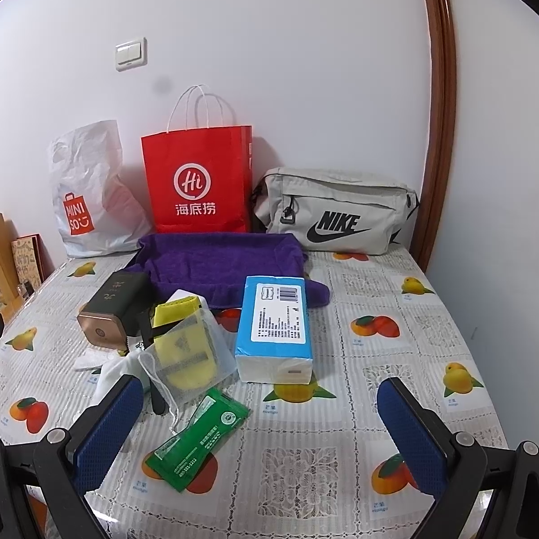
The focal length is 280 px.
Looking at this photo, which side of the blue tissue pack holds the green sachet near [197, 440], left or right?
Left

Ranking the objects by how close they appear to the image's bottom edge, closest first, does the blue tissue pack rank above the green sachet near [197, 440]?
No

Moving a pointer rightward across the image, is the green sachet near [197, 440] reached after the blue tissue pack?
No

